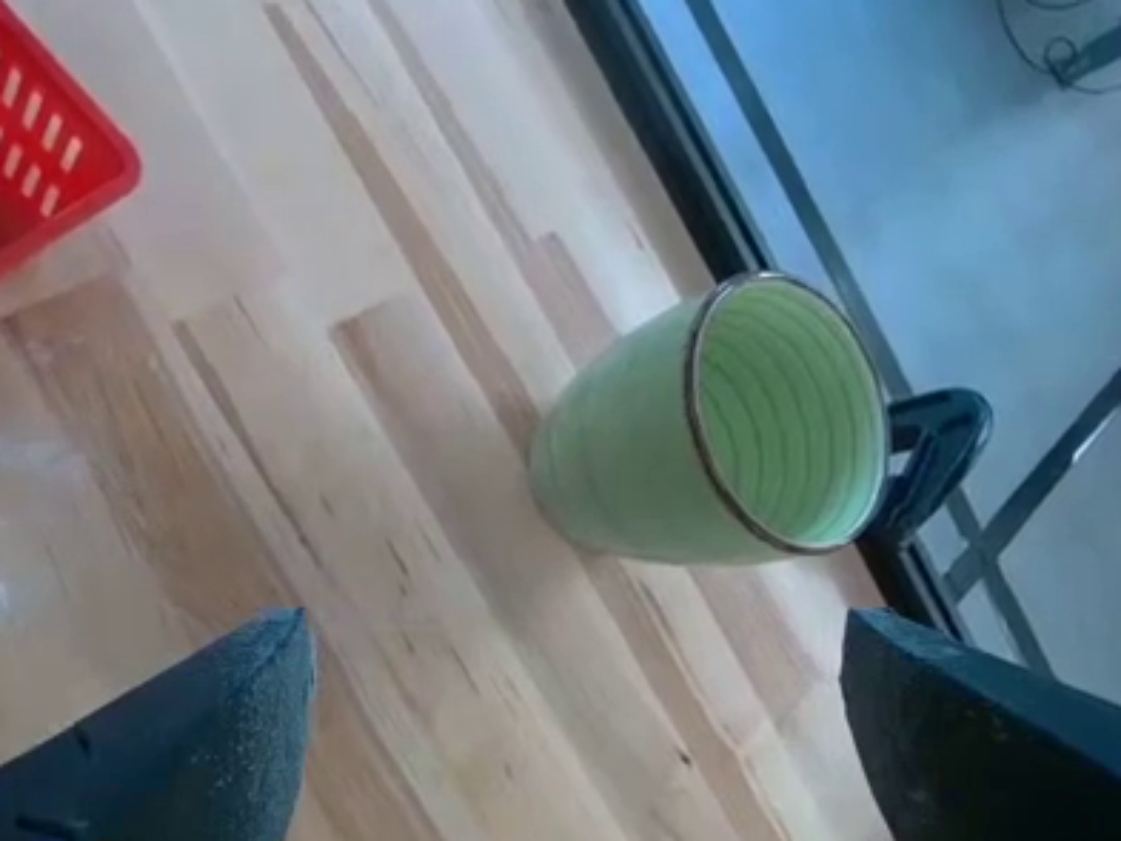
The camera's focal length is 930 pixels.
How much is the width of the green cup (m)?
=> 0.097 metres.
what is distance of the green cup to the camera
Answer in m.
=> 0.262 metres.
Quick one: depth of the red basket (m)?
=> 0.248 metres.
